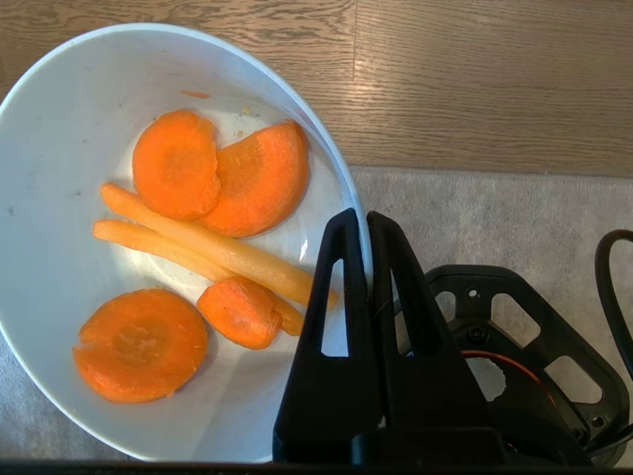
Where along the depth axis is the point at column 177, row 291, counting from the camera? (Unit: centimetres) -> Approximately 16.3 centimetres.
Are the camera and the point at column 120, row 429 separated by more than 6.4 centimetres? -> Yes
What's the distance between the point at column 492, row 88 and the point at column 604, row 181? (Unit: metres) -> It comes to 0.251 metres.
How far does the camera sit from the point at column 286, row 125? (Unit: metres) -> About 0.136 metres from the camera.
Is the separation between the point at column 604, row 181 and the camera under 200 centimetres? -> Yes
